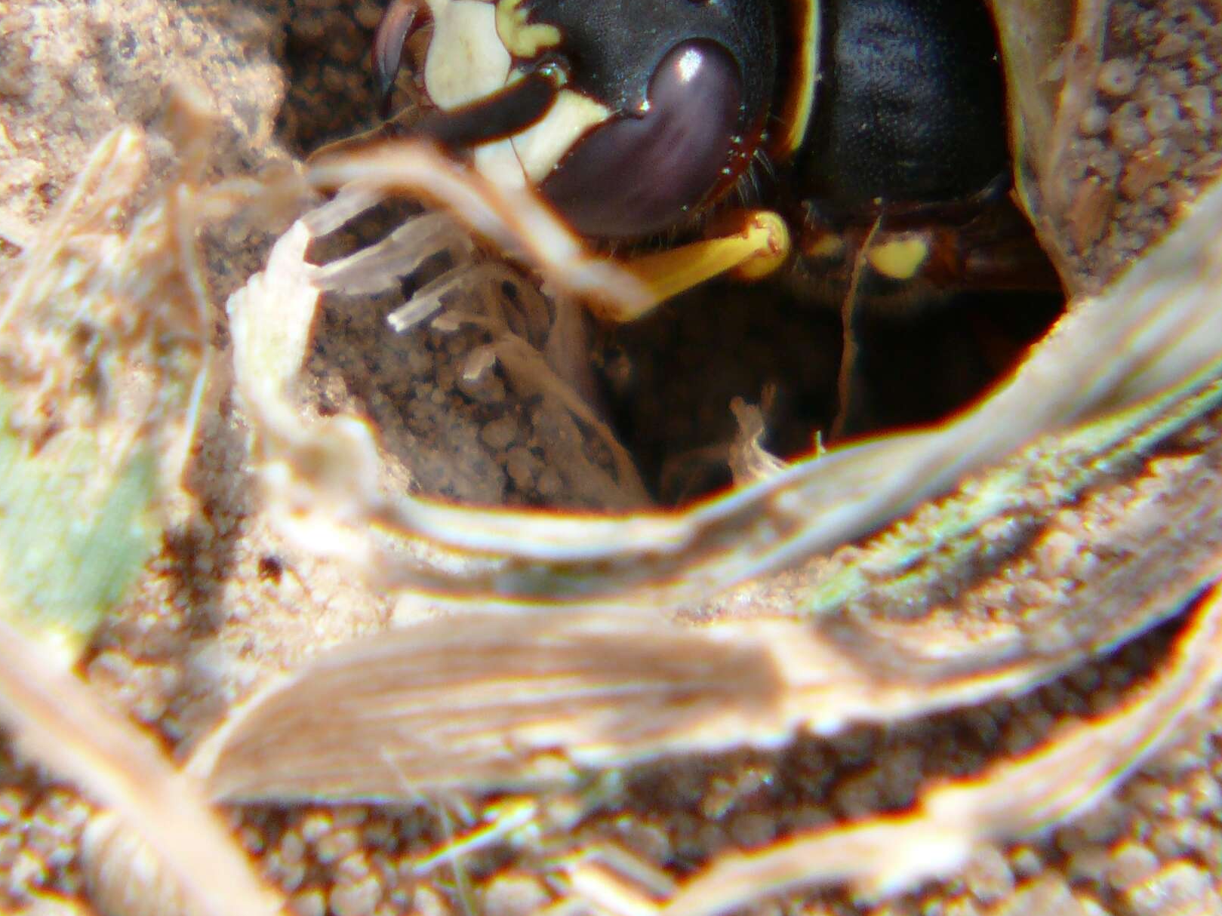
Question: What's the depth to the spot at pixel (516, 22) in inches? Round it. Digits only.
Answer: 1

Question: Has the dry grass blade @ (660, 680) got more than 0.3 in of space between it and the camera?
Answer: yep

